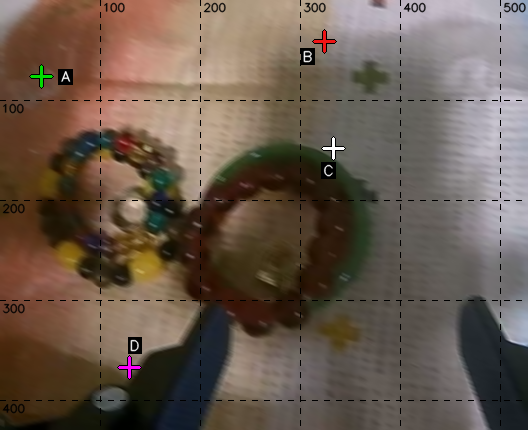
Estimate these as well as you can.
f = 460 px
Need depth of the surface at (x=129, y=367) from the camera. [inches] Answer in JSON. {"value_in": 7.0}
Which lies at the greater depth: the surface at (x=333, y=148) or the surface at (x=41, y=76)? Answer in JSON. {"value": "surface at (x=41, y=76)"}
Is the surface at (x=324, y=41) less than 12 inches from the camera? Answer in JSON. {"value": true}
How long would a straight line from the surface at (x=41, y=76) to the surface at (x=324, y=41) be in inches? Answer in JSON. {"value_in": 6.5}
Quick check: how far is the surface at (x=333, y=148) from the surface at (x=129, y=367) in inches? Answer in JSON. {"value_in": 5.0}
